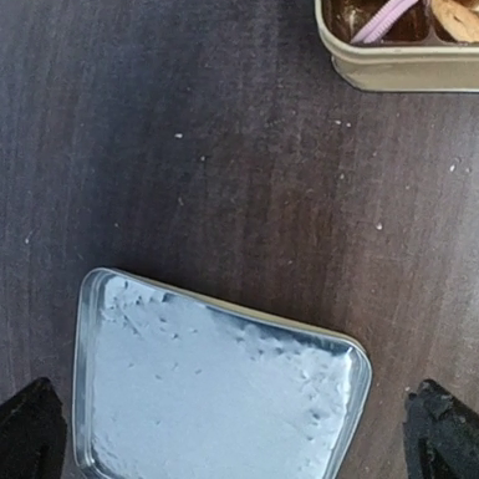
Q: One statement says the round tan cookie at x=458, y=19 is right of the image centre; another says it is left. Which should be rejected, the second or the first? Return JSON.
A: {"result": "the second"}
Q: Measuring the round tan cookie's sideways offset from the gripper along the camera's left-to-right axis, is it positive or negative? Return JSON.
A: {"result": "positive"}
